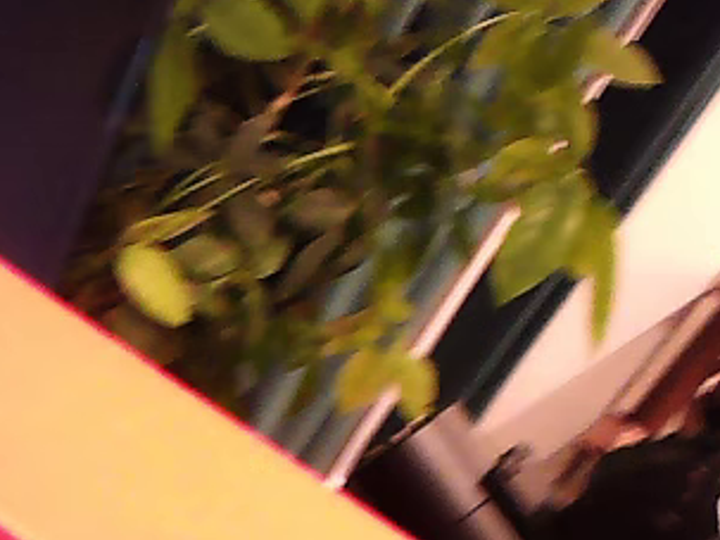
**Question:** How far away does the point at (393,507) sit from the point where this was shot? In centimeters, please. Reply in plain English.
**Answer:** The camera is separated from the point at (393,507) by 44.6 cm.

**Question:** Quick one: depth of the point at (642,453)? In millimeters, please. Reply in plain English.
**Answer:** From the lens, the point at (642,453) is about 416 mm away.

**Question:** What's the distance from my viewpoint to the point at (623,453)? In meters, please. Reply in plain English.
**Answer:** The distance from the camera to the point at (623,453) is 0.420 m.

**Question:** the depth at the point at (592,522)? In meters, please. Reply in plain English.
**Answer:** The range from the camera to the point at (592,522) is 0.418 m.

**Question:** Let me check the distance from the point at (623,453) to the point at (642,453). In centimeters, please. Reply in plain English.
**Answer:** In the real scene, the point at (623,453) and the point at (642,453) are separated by 0.7 cm, point to point.

